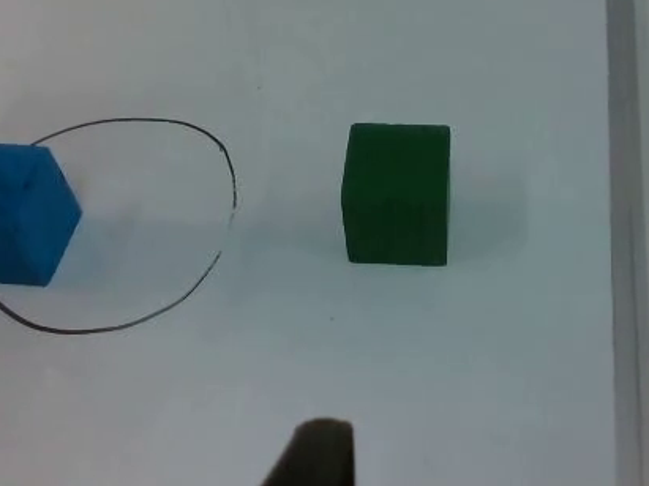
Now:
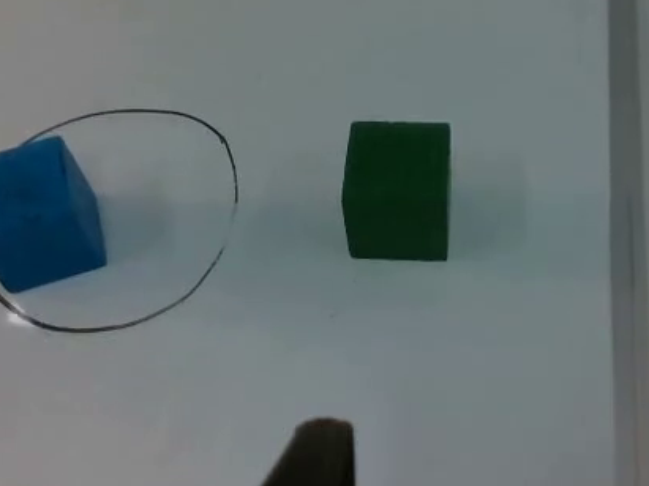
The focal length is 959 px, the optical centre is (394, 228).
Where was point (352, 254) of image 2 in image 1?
[351, 259]
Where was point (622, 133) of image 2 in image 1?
[622, 143]
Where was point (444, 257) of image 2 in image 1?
[443, 262]
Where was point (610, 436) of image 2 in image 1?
[612, 438]
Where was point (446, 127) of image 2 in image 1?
[445, 129]
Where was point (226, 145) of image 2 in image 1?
[225, 153]
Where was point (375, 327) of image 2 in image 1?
[373, 330]
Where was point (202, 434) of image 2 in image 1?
[196, 436]
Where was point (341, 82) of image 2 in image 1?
[341, 93]
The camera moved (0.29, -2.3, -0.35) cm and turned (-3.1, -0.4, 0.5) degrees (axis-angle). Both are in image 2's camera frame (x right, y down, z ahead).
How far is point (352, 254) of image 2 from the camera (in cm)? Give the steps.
Same point in image 1: (351, 259)
Lens distortion: small
Without the rotation = (351, 259) rotated by (3.1, 0.4, -0.5) degrees = (358, 207)
Shift in y = 207 - 254 = -47 px
Pixels from centre = 207 - 228 = -21 px
Depth = (focal length × move down - pixels from centre × move ahead) / shift = (959 × (-2.3) - (-21) × (-0.35)) / (-47) = (-2205.7 - 7.35) / (-47) = -2213.05 / (-47) = 47.1 cm
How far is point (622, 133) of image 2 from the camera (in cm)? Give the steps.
Same point in image 1: (622, 143)
Lens distortion: small
Without the rotation = (622, 143) rotated by (3.1, 0.4, -0.5) degrees = (630, 88)
Shift in y = 88 - 133 = -45 px
Pixels from centre = 88 - 228 = -140 px
Depth = (focal length × move down - pixels from centre × move ahead) / shift = (959 × (-2.3) - (-140) × (-0.35)) / (-45) = (-2205.7 - 49) / (-45) = -2254.7 / (-45) = 50.1 cm
